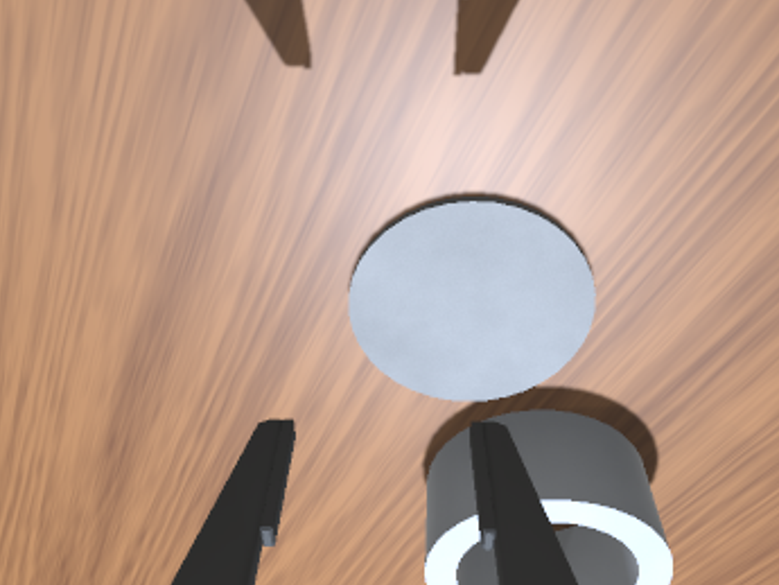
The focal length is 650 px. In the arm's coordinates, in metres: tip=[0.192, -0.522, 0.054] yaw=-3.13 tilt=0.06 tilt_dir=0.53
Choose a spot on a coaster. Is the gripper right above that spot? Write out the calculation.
Coaster: pixel (470, 299)
Spot straight below the gripper: (406, 204)
Gap right in the image ≈ 0.025 m
Gap up in the image ≈ -0.036 m
Image right, in the arm's axes = (cos(yaw), sin(yaw)) = (cos(-3.13), sin(-3.13)) = (-1.000, -0.012)
Image up, in the arm's axes = (-sin(yaw), cos(yaw)) = (0.012, -1.000)
Move = gap right × image right + gap up × image up = 0.025 × (-1.000, -0.012) + (-0.036) × (0.012, -1.000) = (-0.025, 0.036) m
Target = tip + move = (0.192, -0.522) + (-0.025, 0.036) = (0.167, -0.486) m
Distance to move = √((-0.025)² + 0.036²) = 0.044 m
Lined up (within 0.02 m)? 0.044 ≥ 0.02, so no
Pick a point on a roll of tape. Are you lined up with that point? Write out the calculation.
Roll of tape: pixel (572, 489)
Spot straight below the gripper: (406, 204)
Gap right in the image ≈ 0.067 m
Gap up in the image ≈ -0.096 m
Image right, in the arm's axes = (cos(yaw), sin(yaw)) = (cos(-3.13), sin(-3.13)) = (-1.000, -0.012)
Image up, in the arm's axes = (-sin(yaw), cos(yaw)) = (0.012, -1.000)
Move = gap right × image right + gap up × image up = 0.067 × (-1.000, -0.012) + (-0.096) × (0.012, -1.000) = (-0.068, 0.095) m
Target = tip + move = (0.192, -0.522) + (-0.068, 0.095) = (0.124, -0.427) m
Distance to move = √((-0.068)² + 0.095²) = 0.117 m
Lined up (within 0.02 m)? 0.117 ≥ 0.02, so no
